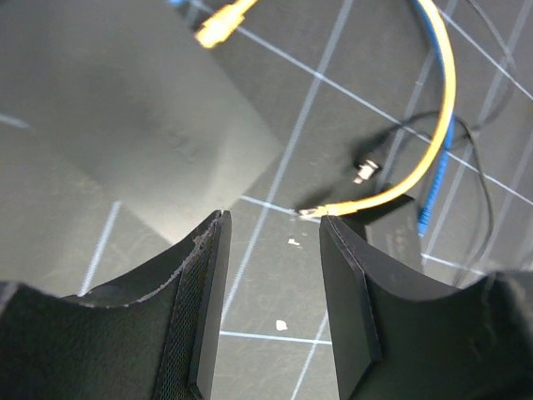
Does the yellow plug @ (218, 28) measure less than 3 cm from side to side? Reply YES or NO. YES
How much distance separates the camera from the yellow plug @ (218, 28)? about 22.6 cm
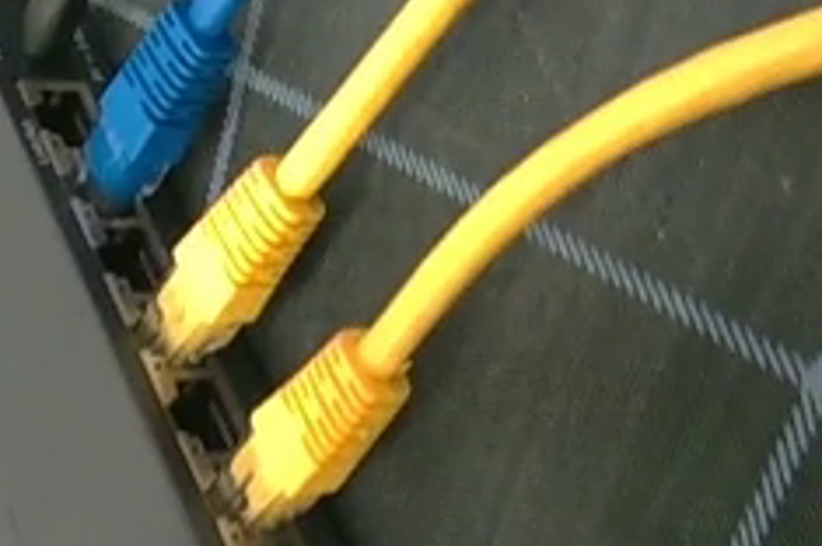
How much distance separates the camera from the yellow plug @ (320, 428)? about 17.7 cm
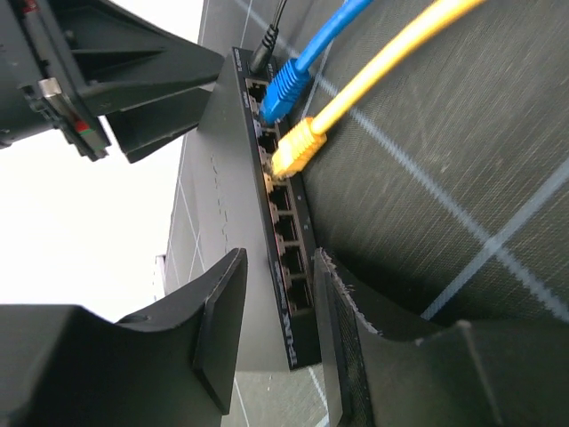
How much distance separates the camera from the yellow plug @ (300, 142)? about 14.1 cm
